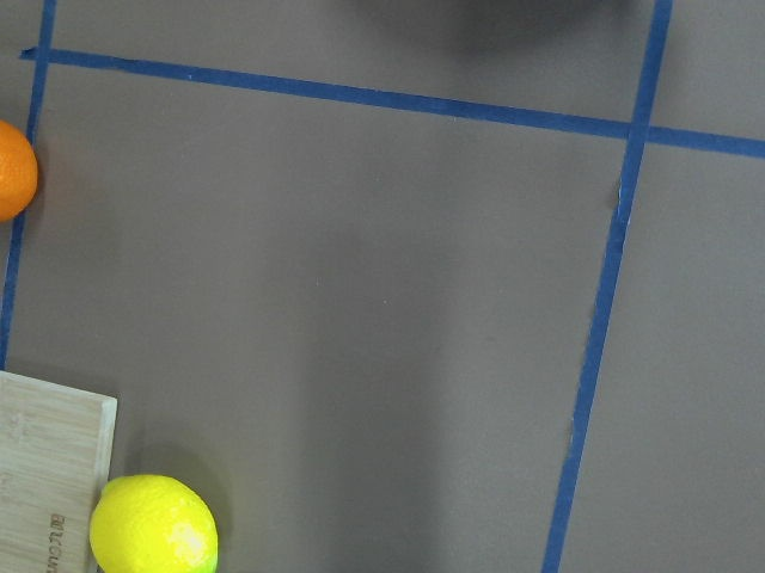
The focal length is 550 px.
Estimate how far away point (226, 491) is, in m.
0.38
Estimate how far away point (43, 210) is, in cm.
39.4
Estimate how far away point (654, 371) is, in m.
0.34
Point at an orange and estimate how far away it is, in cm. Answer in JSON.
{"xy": [17, 155], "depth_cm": 36.4}
